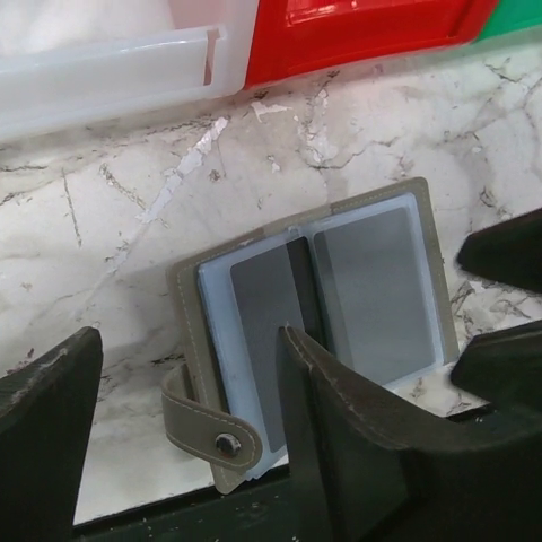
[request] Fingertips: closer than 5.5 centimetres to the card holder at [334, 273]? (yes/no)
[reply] No.
